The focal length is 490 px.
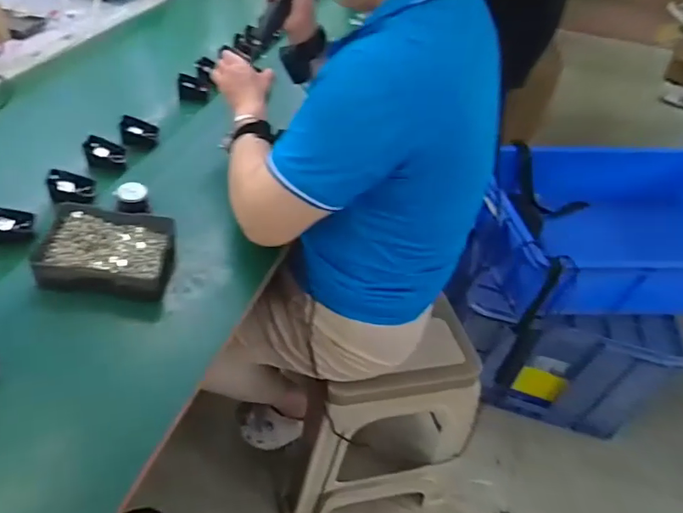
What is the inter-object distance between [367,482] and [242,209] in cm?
82.1

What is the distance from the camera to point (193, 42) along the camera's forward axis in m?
1.52

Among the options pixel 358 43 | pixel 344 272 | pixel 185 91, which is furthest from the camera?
pixel 185 91

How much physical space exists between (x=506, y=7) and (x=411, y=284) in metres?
1.21

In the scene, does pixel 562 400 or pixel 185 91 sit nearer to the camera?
pixel 185 91

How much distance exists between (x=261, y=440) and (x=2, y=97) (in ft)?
2.89

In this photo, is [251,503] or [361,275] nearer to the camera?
[361,275]

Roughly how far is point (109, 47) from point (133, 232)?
2.828 ft

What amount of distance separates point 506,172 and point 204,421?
39.48 inches

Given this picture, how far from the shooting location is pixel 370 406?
3.517 ft

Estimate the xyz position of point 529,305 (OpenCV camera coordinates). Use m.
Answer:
(0.409, 0.107, 1.153)

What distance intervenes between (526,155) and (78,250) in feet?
3.85

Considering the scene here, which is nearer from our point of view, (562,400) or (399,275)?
(399,275)

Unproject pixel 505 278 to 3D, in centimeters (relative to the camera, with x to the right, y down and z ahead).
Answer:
(37.2, 4.9, 119.8)

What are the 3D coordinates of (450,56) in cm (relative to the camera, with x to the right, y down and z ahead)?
(12.1, -22.8, 57.5)

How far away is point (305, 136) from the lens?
0.59 metres

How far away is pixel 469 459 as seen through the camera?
1369 millimetres

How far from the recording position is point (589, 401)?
1.40m

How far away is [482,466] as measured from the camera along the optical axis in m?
1.35

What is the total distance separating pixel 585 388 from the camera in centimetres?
136.2

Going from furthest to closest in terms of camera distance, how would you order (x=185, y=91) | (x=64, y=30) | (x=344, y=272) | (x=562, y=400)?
(x=562, y=400) → (x=64, y=30) → (x=185, y=91) → (x=344, y=272)

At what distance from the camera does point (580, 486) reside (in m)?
1.26

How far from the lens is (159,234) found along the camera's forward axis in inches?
25.26
